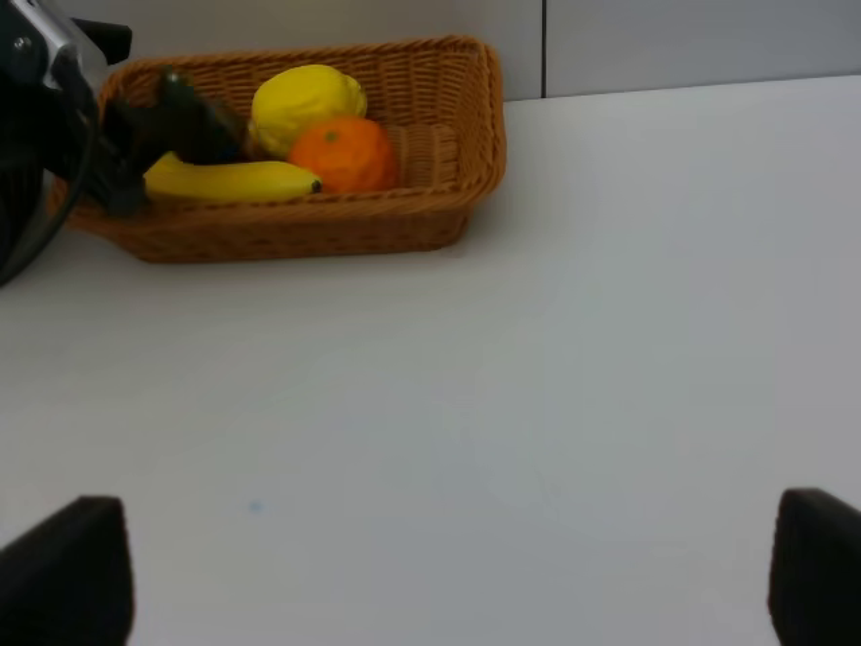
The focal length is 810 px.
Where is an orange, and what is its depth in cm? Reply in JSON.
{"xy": [346, 151], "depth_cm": 53.0}
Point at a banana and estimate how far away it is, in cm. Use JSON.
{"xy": [230, 179], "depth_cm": 53.4}
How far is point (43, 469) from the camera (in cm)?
47.1
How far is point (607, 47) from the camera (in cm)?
63.6
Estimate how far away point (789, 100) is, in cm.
63.6
